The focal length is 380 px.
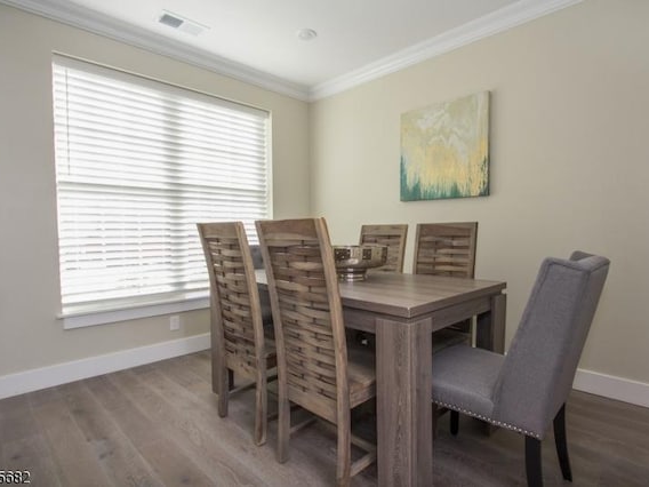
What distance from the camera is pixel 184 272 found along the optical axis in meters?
3.35

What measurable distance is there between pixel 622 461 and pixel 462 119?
232 centimetres

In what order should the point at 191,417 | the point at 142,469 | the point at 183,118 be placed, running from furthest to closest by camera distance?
the point at 183,118
the point at 191,417
the point at 142,469

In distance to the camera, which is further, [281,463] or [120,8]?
[120,8]

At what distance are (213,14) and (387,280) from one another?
2.27m

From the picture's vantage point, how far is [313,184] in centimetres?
428

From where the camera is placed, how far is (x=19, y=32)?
249cm

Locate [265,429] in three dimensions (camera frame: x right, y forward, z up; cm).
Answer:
(-29, 189, -93)

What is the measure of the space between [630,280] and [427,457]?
1765mm

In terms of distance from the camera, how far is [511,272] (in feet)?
8.87

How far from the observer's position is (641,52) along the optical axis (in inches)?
83.7

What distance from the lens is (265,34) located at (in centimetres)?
300

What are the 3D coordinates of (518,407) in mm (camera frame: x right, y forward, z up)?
(645, 1234, -546)

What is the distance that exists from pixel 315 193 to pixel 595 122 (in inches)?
105

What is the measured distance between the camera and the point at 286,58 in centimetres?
344

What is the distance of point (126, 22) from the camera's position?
2833mm

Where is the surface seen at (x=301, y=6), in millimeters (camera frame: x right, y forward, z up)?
(-161, 2615, 1646)

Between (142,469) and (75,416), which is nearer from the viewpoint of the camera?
(142,469)

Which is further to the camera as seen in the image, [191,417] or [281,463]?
[191,417]

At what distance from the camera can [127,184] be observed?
2999 millimetres

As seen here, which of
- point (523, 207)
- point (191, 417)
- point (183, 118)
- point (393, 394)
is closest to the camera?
point (393, 394)

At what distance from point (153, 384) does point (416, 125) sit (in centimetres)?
286

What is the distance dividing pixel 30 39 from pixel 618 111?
148 inches
